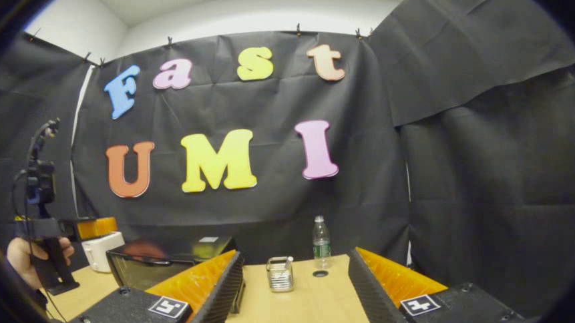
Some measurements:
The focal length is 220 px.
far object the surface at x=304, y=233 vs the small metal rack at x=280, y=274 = The surface at x=304, y=233
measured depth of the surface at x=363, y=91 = 106 centimetres
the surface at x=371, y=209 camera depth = 91 centimetres
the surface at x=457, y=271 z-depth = 52 centimetres
